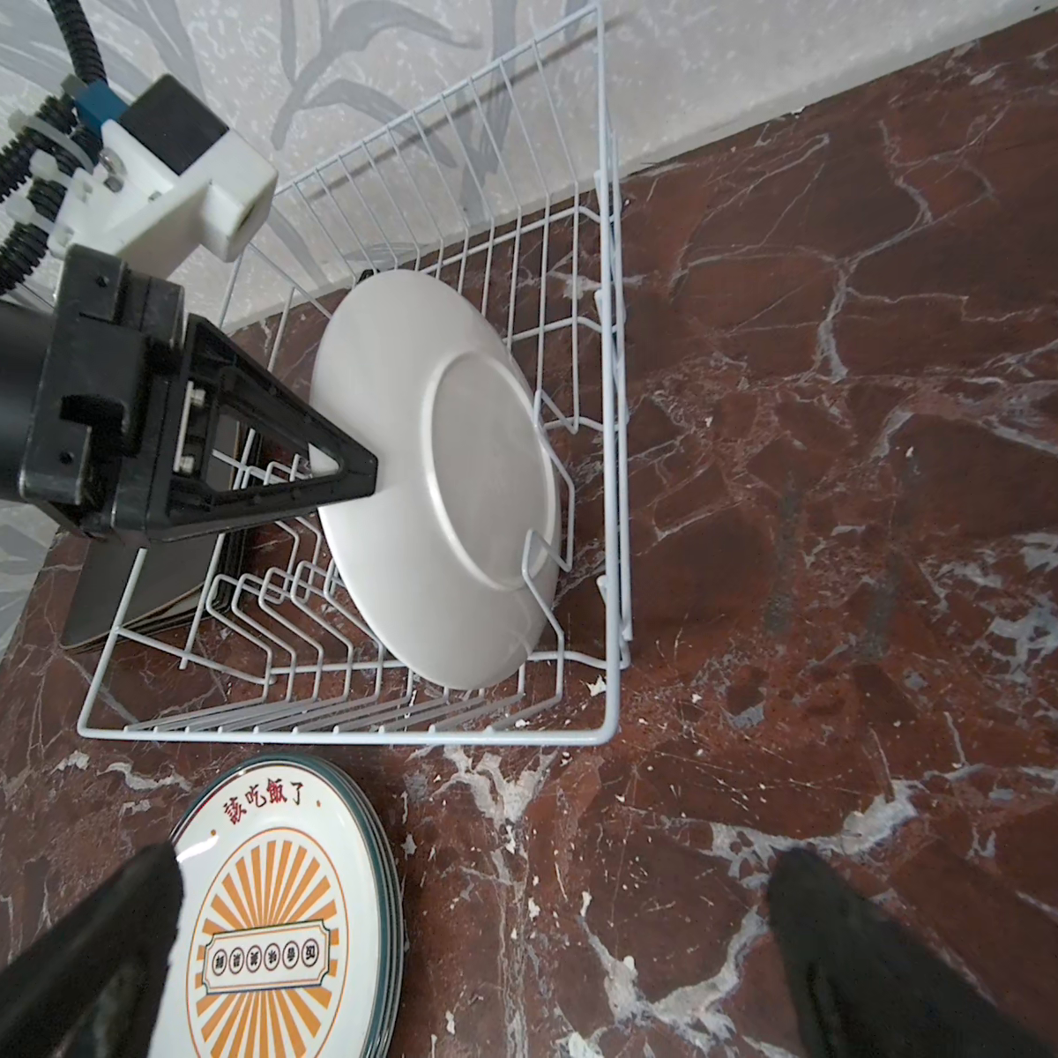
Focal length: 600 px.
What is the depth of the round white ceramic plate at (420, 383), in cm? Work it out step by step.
Physical size ≈ 19.3 cm
Opposite edges: (375, 276), (489, 684)
Size in pixels = √((489 - 375)² + (684 - 276)²) = 424 px
Distance from the camera = focal length × physical size / size in pixels = 600 × 19.3 / 424 = 27.3 cm
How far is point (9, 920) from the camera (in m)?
0.499
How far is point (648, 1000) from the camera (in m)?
0.268
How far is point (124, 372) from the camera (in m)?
0.162
